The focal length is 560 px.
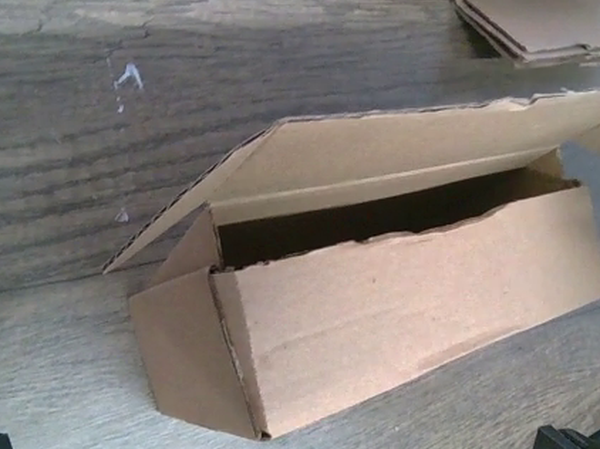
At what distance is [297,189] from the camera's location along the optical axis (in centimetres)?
17.0

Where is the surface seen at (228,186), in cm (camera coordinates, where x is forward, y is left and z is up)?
(14.4, 1.9, 1.0)

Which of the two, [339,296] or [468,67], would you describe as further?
[468,67]

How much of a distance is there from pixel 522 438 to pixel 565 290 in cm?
15.4

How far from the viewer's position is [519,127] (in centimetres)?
18.6

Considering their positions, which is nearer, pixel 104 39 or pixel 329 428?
pixel 104 39

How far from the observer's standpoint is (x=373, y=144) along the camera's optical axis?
0.150 meters

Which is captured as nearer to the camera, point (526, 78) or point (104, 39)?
point (104, 39)

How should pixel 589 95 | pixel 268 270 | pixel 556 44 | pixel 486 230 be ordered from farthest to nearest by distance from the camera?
pixel 556 44
pixel 486 230
pixel 589 95
pixel 268 270

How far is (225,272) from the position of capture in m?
0.153

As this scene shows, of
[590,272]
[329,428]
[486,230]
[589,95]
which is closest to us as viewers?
[589,95]

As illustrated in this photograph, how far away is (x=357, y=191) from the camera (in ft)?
0.647

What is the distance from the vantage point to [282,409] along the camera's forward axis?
6.08 inches

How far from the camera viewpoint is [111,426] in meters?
0.216

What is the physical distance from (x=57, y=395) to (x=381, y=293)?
13.1 centimetres

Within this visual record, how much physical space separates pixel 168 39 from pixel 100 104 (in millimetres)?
47

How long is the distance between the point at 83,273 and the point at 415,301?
0.430 feet

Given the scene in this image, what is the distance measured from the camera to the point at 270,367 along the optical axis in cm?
15.4

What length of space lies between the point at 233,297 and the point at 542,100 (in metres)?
0.104

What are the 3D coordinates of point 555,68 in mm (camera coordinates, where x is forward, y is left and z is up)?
(415, -183, 111)

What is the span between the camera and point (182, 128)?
25.4cm

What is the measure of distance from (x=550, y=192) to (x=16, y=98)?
0.757 ft

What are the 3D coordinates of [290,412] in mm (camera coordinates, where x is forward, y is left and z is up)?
(156, 3, -54)
